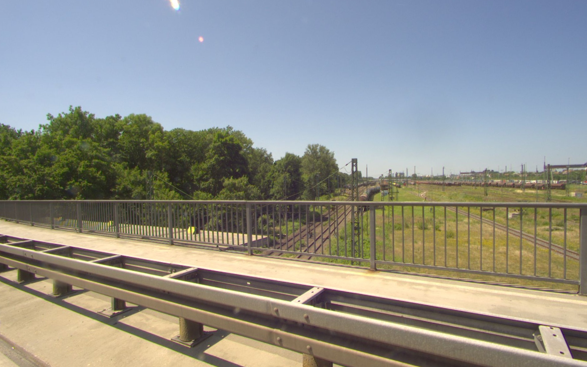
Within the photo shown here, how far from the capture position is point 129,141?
60.6 meters

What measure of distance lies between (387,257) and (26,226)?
3334 centimetres

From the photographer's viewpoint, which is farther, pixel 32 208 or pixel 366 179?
pixel 366 179

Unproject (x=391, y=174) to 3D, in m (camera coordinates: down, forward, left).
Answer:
(-1.71, 63.46, -19.00)

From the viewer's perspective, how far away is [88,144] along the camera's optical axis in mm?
48030

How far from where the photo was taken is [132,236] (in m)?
8.62

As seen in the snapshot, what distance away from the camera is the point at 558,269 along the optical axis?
33.4m

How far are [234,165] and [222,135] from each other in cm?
692

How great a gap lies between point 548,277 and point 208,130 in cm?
6926

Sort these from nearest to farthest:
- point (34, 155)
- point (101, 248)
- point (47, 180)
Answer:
point (101, 248) < point (47, 180) < point (34, 155)

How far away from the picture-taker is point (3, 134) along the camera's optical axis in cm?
4556

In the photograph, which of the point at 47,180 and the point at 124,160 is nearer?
the point at 47,180

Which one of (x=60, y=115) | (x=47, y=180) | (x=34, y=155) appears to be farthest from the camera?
(x=60, y=115)

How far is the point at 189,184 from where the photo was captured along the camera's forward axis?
2651 inches

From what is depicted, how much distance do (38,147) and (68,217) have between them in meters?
42.3

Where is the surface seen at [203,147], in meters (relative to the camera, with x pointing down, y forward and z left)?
(-8.02, 74.82, 20.81)

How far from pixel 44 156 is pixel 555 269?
60776mm

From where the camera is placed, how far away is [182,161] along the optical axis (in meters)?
73.6

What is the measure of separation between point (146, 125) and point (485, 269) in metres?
62.2

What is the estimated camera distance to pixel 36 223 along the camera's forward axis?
43.7ft

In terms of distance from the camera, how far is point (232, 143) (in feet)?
231

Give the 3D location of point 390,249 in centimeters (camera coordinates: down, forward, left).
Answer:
(811, 4142, -1239)

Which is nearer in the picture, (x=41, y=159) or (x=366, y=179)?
(x=41, y=159)
